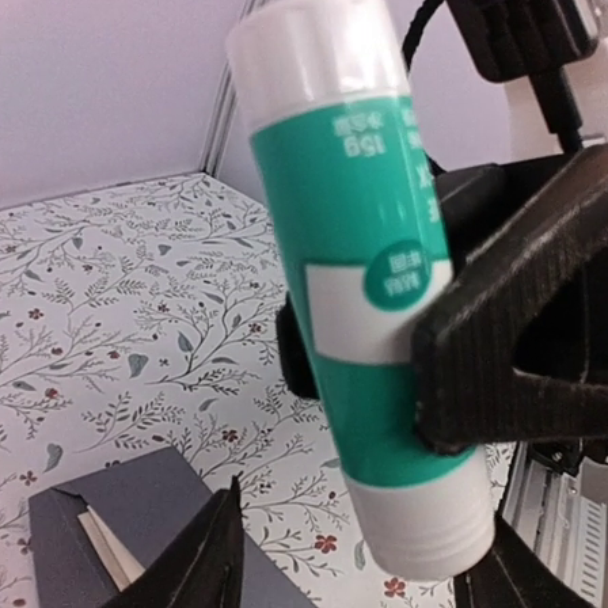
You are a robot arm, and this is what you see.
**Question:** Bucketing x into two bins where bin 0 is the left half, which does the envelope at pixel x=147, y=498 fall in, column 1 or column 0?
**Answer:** column 0

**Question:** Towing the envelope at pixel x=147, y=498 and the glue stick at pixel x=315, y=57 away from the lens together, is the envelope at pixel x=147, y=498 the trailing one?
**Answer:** no

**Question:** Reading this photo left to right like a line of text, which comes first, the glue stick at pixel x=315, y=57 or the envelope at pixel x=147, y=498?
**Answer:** the envelope

